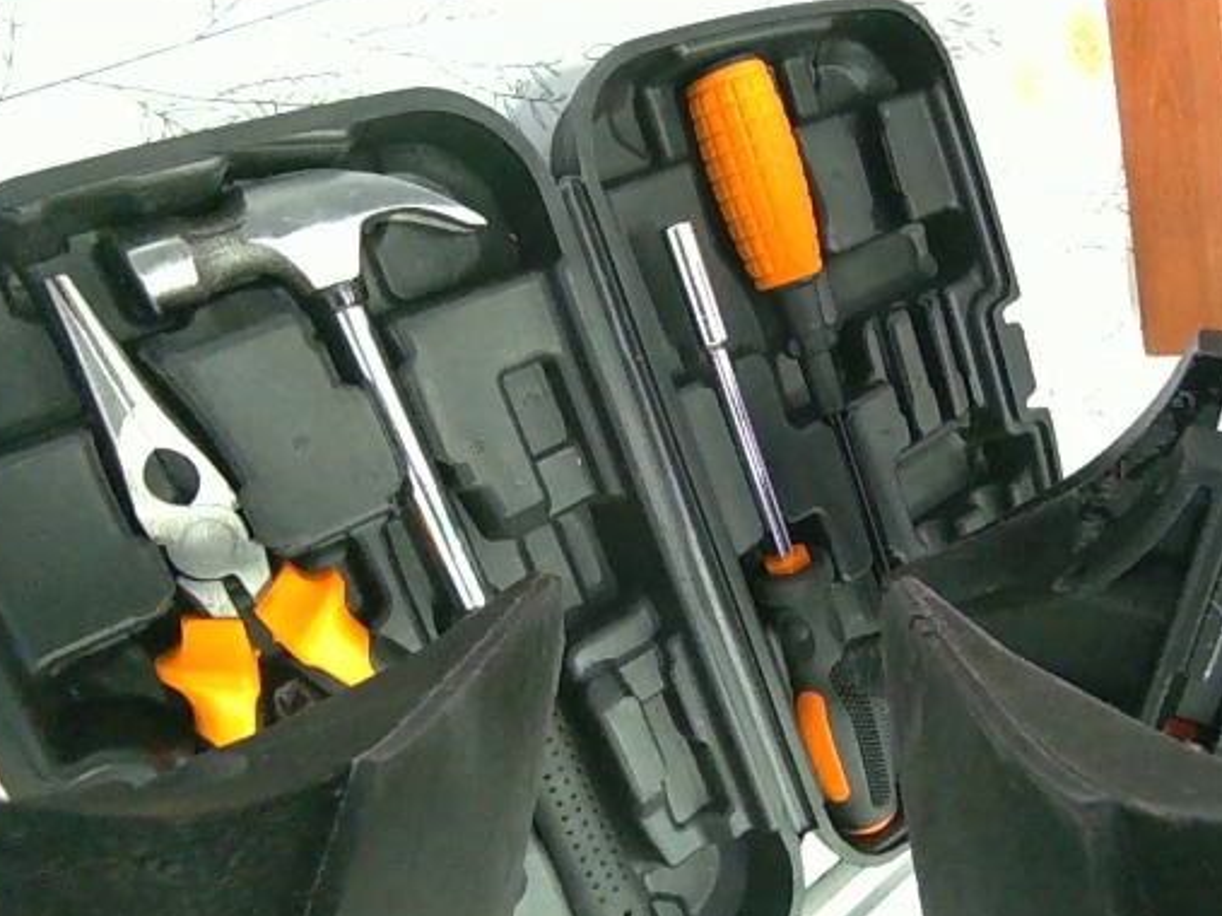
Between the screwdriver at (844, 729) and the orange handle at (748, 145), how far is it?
~17.5 cm
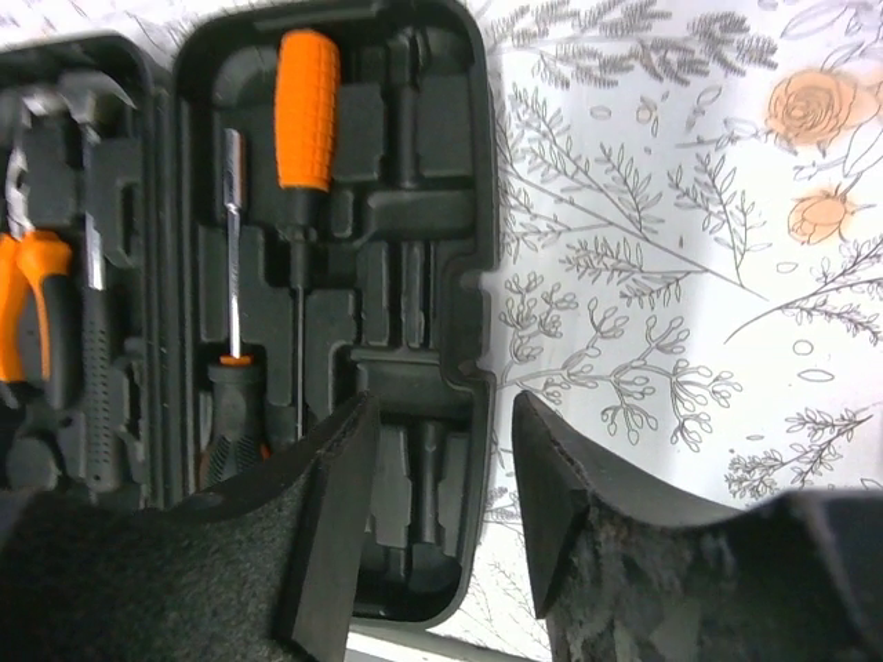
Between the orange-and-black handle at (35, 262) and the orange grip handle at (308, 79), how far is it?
~17.7 cm
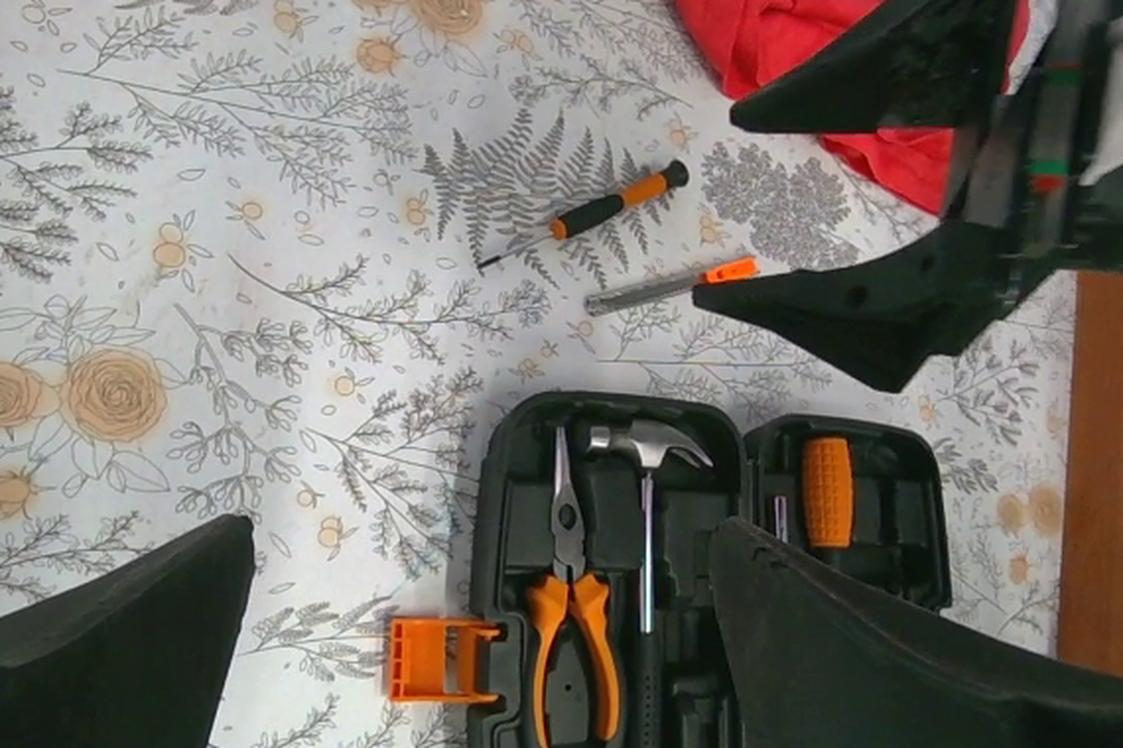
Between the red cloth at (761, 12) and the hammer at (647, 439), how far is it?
~28.3 cm
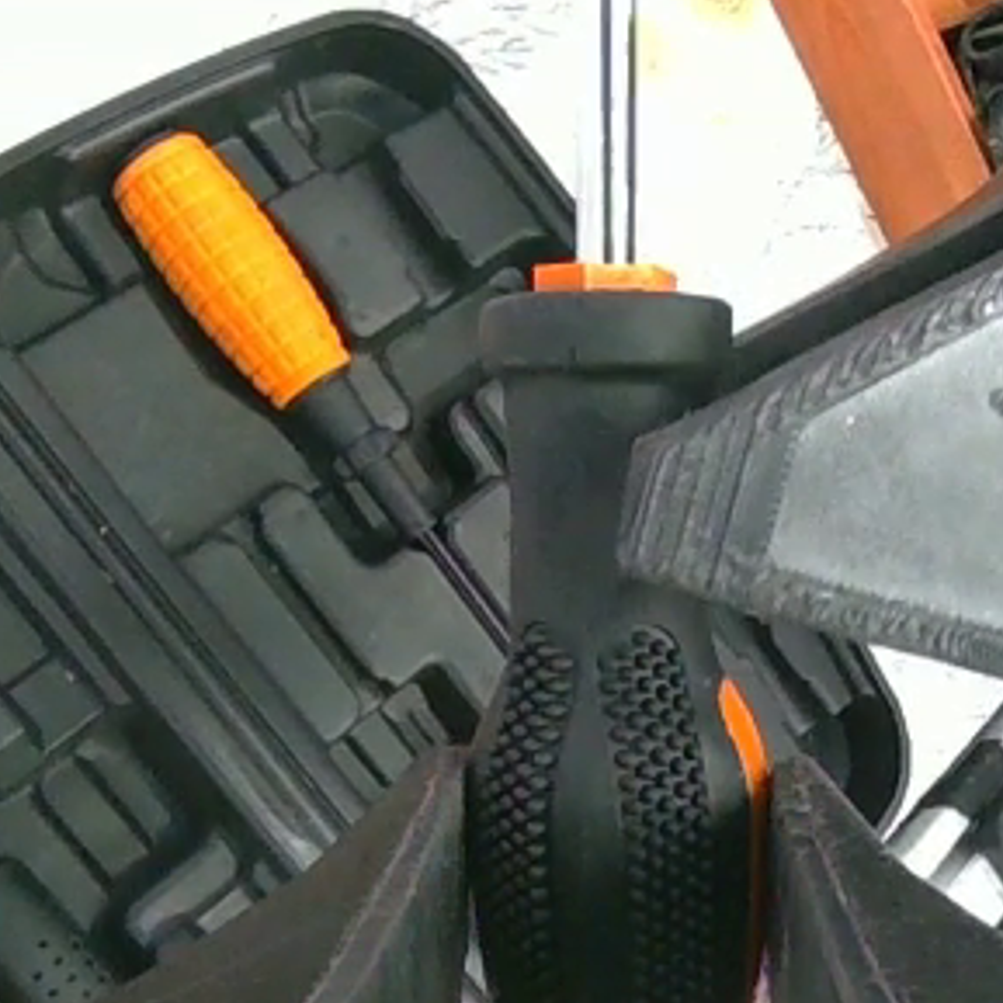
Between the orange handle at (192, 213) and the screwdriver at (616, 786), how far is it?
~22.4 cm
